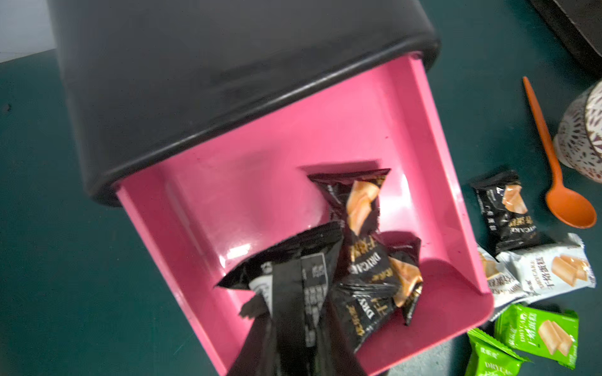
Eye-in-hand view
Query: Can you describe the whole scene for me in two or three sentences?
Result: A black unit with a pink drawer pulled open sits on a dark green surface, and a dark gripper reaches in from the bottom edge near some black snack packets. To the right of the drawer lie more wrapped snacks in black, white and green packets. An orange spoon and part of a white container with a dark pattern are also on the right.
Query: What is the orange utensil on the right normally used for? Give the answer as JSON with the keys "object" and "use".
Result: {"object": "spoon", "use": "scooping, stirring or eating food"}
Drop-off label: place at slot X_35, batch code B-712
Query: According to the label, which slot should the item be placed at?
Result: Slot X_35
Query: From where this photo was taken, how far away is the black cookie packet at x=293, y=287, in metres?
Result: 0.078
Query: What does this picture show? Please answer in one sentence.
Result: An open pink drawer in a black casing holds several black snack packets, with more packets, an orange spoon and a patterned white container on the dark green surface beside it.
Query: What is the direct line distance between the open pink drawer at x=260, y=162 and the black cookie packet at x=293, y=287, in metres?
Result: 0.087
